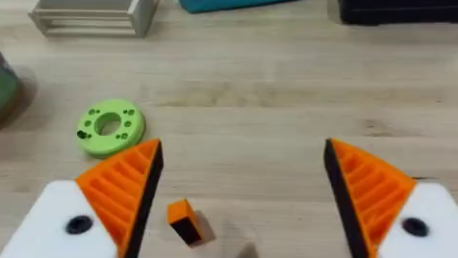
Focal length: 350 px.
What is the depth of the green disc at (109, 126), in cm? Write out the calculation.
Physical size ≈ 8.9 cm
Edges: (78, 141), (140, 112)
Size in pixels = sqrt((140 - 78)^2 + (141 - 112)^2) = 68 px
Depth = focal length * physical size / size in pixels = 350 * 8.9 / 68 = 45.8 cm
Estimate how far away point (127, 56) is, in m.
0.576
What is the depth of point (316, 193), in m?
0.424
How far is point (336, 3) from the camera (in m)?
0.601
